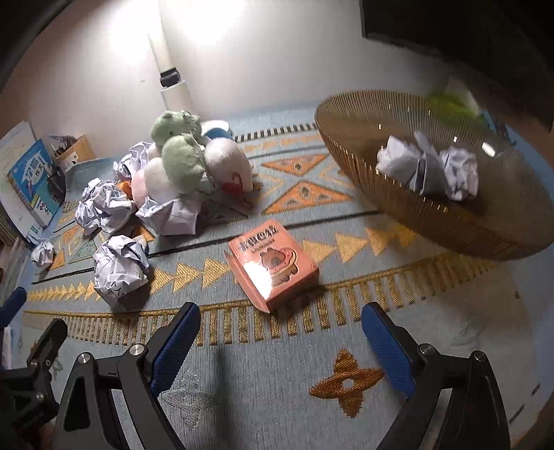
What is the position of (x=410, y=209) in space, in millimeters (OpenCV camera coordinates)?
(72, -20, 101)

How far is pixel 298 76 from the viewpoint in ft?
1.011

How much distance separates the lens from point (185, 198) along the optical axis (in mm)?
175

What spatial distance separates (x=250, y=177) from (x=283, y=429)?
0.652 ft

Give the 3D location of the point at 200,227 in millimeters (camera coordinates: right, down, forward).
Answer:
(-73, -17, 191)

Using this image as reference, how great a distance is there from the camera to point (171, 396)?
10.2 cm

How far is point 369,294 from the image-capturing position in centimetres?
13.1

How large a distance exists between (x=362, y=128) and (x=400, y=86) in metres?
0.281

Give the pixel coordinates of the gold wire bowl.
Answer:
(433, 215)

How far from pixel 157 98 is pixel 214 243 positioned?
363 millimetres

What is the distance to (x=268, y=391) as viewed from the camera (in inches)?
4.07

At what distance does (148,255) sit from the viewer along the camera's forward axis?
0.588 ft

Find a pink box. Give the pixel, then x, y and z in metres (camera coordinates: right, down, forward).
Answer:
(274,260), at (-0.003, 0.009, 0.135)

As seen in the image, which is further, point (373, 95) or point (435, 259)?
point (373, 95)

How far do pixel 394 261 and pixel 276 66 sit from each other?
382 millimetres

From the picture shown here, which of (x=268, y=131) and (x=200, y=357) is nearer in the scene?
(x=200, y=357)

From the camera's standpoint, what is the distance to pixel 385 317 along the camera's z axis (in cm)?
9.0

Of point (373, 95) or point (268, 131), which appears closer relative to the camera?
point (373, 95)

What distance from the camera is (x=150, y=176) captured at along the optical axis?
0.550 feet
